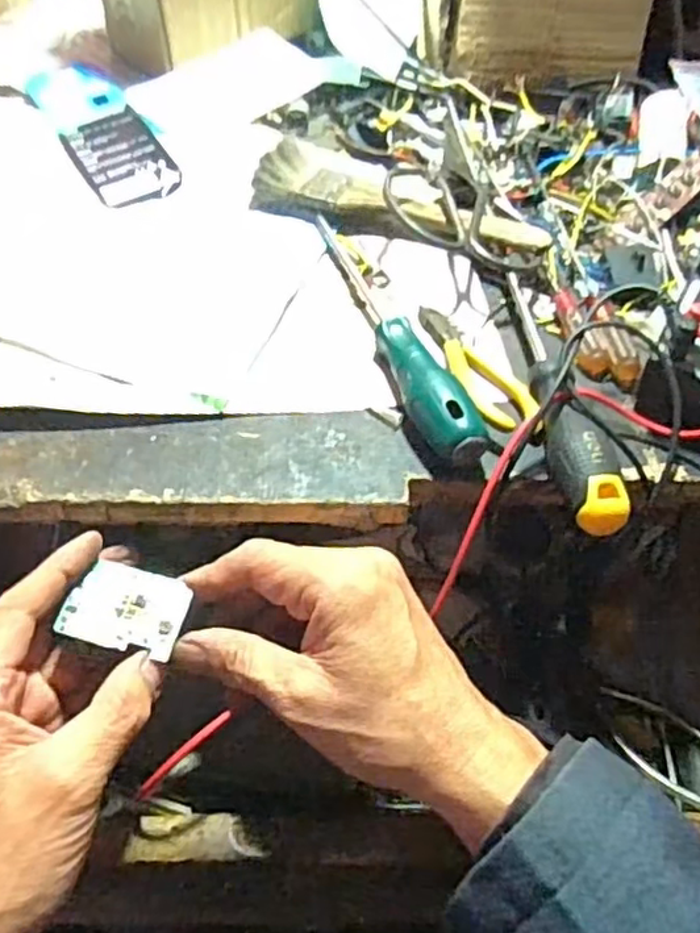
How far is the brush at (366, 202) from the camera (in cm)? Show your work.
Opposite edges: (255, 171), (550, 235)
True size parallel to the image plane ≈ 19.0 cm
Size in the image = sqrt((550 - 255)^2 + (235 - 171)^2) = 302 px
Focal length ≈ 780 px
Depth = focal length * true size / size in the image = 780 * 19.0 / 302 = 49.1 cm
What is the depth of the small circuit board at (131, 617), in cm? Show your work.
Opposite edges: (67, 594), (182, 627)
True size parallel to the image plane ≈ 5.2 cm
Size in the image = sqrt((182 - 67)^2 + (627 - 594)^2) = 120 px
Depth = focal length * true size / size in the image = 780 * 5.2 / 120 = 33.8 cm
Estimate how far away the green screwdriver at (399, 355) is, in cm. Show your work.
Opposite edges: (318, 217), (471, 474)
True size parallel to the image plane ≈ 16.3 cm
Size in the image = sqrt((471 - 318)^2 + (474 - 217)^2) = 299 px
Depth = focal length * true size / size in the image = 780 * 16.3 / 299 = 42.5 cm
